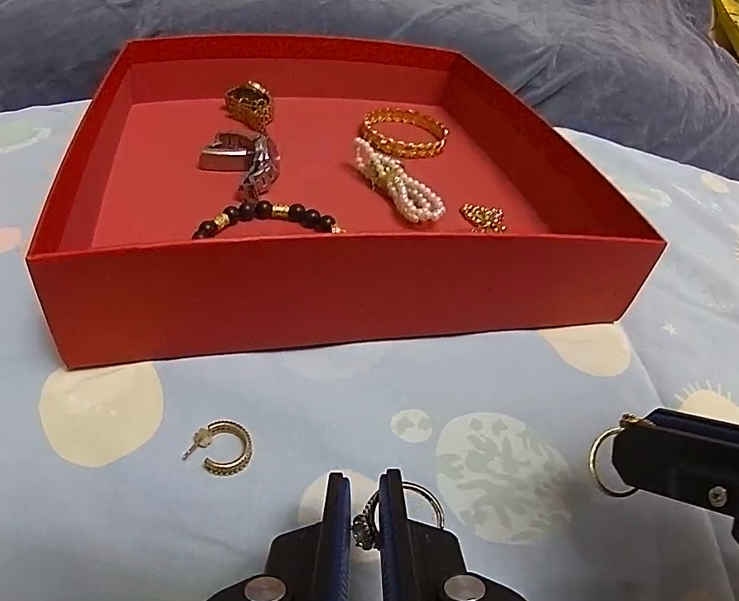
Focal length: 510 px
Input: Quick one: depth of the surface at column 218, row 339? Use centimeters. Digits only.
Output: 16.8
Input: What is the depth value of the surface at column 12, row 89? Use centimeters. Digits only.
Output: 63.7
Input: Tell me how much more distant the surface at column 369, row 35 is than the surface at column 297, row 538. Use centimeters. Digits only.
Output: 64.3
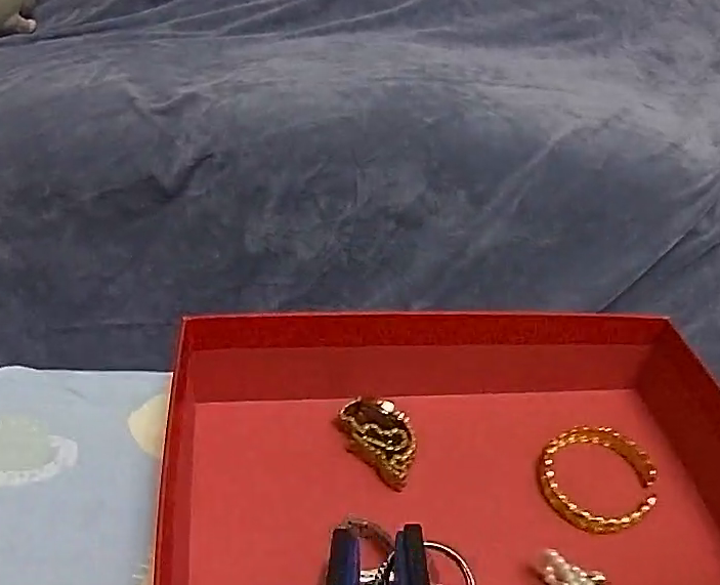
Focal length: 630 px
Input: Quick one: depth of the surface at column 635, row 430? Use centimeters. Digits only.
Output: 29.8
Input: What is the depth value of the surface at column 579, row 151? Use centimeters. Digits only.
Output: 72.8
Input: Tell me how much more distant the surface at column 333, row 161 is than the surface at column 251, row 445. Use centimeters. Digits only.
Output: 44.2
